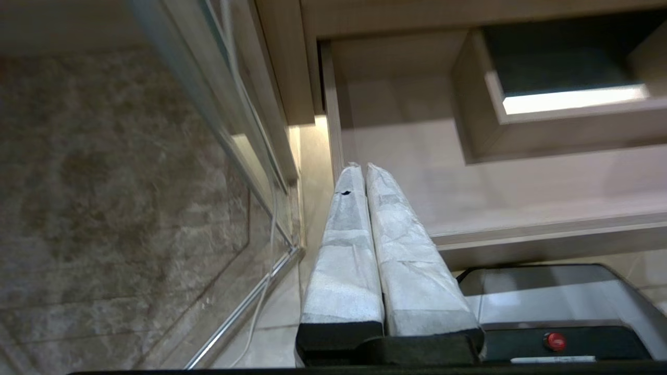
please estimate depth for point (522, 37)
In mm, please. About 745 mm.
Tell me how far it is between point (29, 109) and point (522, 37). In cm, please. Estimated: 134.5 cm.
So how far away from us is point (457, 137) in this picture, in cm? Maybe 64.5 cm.
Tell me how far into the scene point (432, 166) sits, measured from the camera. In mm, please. Depth: 625 mm.
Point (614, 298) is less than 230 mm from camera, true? No
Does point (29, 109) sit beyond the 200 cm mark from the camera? No
